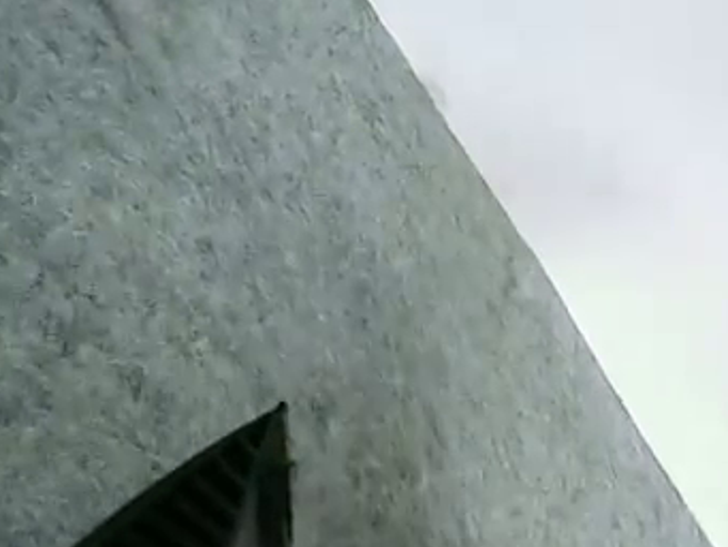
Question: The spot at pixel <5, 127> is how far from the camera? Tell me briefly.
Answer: Close to 24.8 cm.

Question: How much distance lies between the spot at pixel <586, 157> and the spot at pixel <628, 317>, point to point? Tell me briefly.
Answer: About 9.5 cm, straight-line.

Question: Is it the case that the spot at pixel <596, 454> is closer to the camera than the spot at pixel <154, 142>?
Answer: no

